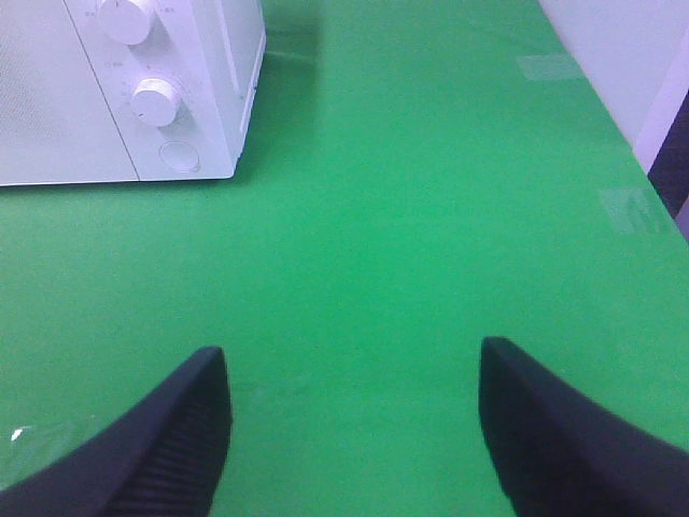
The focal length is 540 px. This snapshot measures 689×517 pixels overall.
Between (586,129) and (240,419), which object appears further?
(586,129)

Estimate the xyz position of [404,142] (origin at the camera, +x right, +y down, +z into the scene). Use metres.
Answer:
(0.065, -0.106, 0.593)

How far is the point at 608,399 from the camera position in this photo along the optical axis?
1.301 ft

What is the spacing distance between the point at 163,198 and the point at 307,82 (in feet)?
0.809

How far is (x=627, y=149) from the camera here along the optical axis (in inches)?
23.31

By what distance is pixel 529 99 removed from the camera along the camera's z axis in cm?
65.3

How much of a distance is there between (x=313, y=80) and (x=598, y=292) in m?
0.407

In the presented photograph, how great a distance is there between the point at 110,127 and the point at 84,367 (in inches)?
8.29

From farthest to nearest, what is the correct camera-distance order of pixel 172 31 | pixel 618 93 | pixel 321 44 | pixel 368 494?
pixel 321 44, pixel 618 93, pixel 172 31, pixel 368 494

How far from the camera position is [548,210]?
529 mm

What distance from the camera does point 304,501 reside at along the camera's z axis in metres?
0.345

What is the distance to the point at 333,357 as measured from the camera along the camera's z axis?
414 millimetres

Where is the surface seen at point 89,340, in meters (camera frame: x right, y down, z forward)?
(-0.197, 0.079, 0.419)

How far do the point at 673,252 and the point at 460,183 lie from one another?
0.201 metres

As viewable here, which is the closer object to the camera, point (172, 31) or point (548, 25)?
point (172, 31)

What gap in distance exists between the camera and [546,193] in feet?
1.791

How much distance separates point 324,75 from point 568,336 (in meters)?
0.424

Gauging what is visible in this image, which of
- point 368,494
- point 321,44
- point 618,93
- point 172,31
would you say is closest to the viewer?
point 368,494

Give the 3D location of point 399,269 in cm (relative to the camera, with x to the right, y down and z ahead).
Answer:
(4.9, 2.7, 47.4)

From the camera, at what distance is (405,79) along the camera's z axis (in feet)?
2.211

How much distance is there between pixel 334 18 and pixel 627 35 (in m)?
0.386

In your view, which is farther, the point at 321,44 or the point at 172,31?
the point at 321,44

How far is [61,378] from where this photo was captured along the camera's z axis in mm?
398
